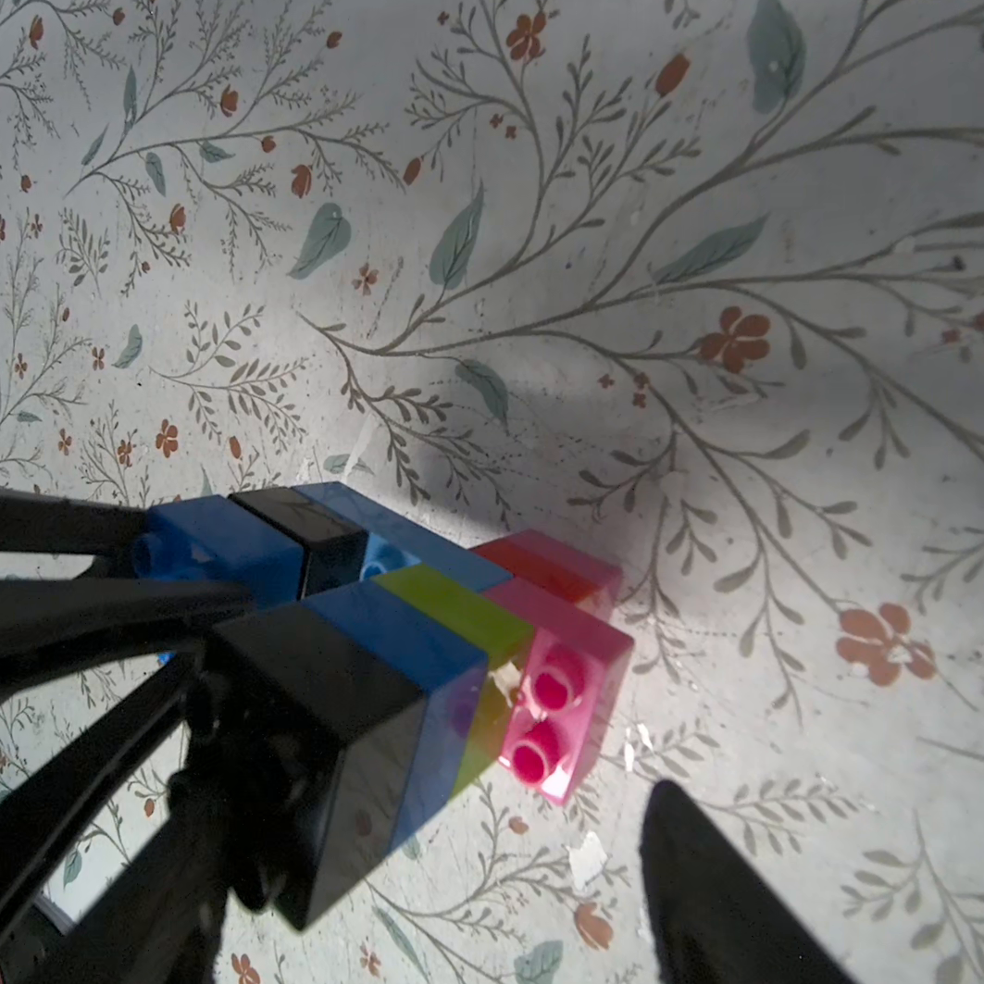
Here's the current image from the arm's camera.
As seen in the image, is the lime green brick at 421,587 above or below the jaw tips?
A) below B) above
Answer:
B
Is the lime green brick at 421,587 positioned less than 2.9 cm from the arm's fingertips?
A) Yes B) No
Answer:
B
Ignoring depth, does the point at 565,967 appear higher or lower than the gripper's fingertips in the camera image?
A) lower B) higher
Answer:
A
